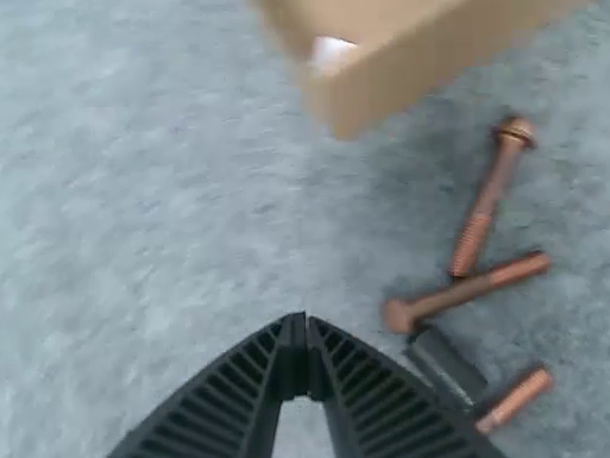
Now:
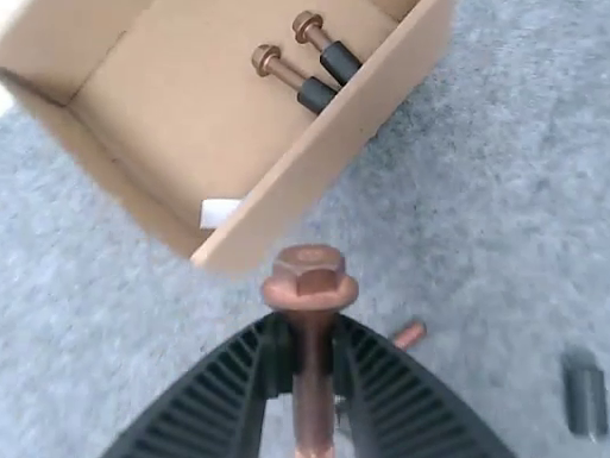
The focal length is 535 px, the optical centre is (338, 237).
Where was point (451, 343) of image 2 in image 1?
[576, 292]
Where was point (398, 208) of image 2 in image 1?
[553, 118]
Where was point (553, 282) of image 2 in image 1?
out of view
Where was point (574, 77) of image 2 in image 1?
out of view
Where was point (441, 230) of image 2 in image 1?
[600, 157]
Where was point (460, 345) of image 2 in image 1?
[585, 298]
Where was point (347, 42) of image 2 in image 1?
out of view
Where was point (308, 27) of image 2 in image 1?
out of view
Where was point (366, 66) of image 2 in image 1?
out of view
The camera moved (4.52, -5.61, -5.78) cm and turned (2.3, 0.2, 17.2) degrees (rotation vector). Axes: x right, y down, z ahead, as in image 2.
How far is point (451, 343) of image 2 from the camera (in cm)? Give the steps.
In image 1: (576, 292)
Lens distortion: small
Without the rotation = (576, 292) rotated by (-2.3, -0.2, -17.2) degrees = (583, 241)
Disparity in x = 583 - 451 = 132 px
Pixels from centre = 583 - 338 = 245 px
Depth = (focal length · move right - pixels from centre · move ahead) / disparity = (535 · 4.52 - 245 · (-5.78)) / 132 = (2418.2 - (-1416.1)) / 132 = 3834.3 / 132 = 29.0 cm
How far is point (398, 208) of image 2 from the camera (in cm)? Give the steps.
In image 1: (553, 118)
Lens distortion: small
Without the rotation = (553, 118) rotated by (-2.3, -0.2, -17.2) degrees = (508, 83)
Disparity in y = 83 - 208 = -125 px
Pixels from centre = 83 - 237 = -154 px
Depth = (focal length · move down - pixels from centre · move ahead) / disparity = (535 · (-5.61) - (-154) · (-5.78)) / (-125) = (-3001.35 - 890.12) / (-125) = -3891.47 / (-125) = 31.1 cm
